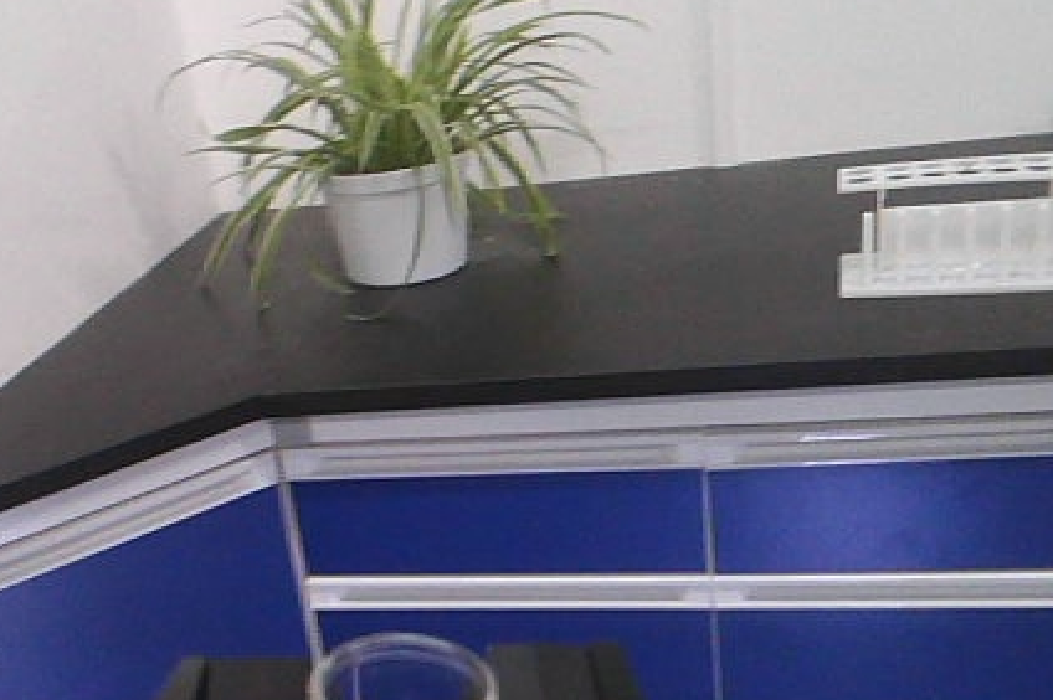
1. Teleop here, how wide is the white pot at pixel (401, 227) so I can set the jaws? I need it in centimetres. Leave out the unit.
14.4
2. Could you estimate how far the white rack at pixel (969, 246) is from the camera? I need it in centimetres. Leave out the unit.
109.6
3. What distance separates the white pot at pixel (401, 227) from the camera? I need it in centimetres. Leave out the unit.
130.8
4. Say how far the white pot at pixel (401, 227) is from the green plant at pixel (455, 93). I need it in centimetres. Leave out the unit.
15.7
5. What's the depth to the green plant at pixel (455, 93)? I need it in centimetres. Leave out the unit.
131.6
